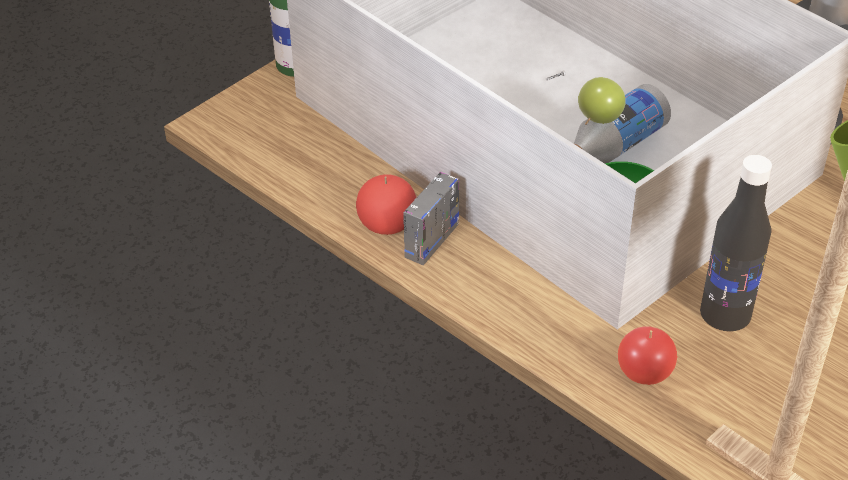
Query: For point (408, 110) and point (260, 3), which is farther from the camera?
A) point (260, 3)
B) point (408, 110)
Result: A
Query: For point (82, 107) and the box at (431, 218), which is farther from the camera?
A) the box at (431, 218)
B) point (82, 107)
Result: B
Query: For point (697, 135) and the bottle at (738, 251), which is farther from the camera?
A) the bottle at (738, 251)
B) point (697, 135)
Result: B
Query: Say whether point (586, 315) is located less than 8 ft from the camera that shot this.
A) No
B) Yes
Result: B
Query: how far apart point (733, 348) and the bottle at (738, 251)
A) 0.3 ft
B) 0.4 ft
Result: B
